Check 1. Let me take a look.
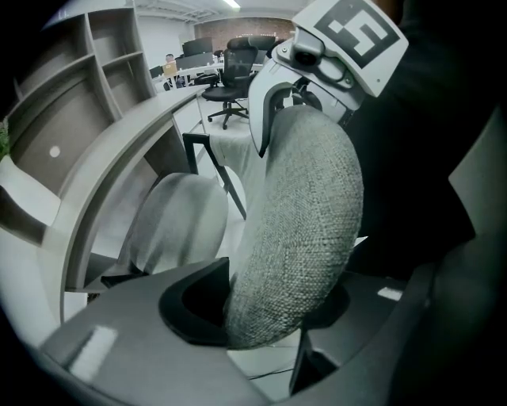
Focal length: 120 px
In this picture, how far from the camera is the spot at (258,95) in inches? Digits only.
4.1
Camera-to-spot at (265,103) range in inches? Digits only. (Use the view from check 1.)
4.3
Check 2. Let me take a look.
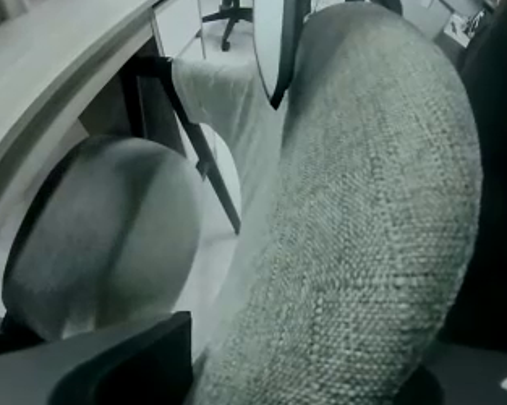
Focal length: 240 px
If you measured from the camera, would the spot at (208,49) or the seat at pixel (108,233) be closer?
seat at pixel (108,233)
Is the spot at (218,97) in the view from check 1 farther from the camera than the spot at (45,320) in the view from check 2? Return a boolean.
true
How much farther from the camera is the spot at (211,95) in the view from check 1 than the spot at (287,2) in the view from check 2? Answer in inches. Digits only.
41.0
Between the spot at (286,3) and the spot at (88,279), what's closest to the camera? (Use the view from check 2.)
spot at (286,3)
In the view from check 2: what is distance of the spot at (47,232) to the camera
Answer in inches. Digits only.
15.1
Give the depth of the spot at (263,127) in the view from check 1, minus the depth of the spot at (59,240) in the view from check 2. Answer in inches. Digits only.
-9.9
